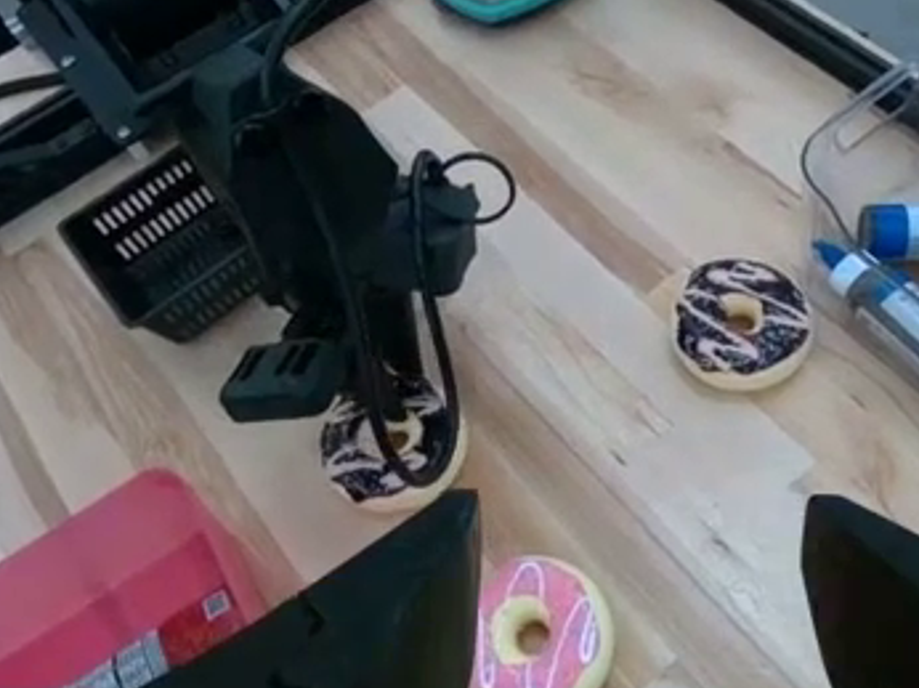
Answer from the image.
Prompt: How wide is the chocolate donut located at x=742, y=312 from the gripper's point of view?
(a) 4.9 centimeters
(b) 7.9 centimeters
Response: b

Prompt: What's the spatial distance between the pink frosted donut located at x=537, y=686 and the chocolate donut located at x=742, y=312?
(a) 11.0 centimeters
(b) 5.0 centimeters
(c) 24.2 centimeters
(d) 53.3 centimeters
Response: c

Prompt: Quick one: depth of the chocolate donut located at x=742, y=312?
(a) 76.1 centimeters
(b) 51.3 centimeters
Response: b

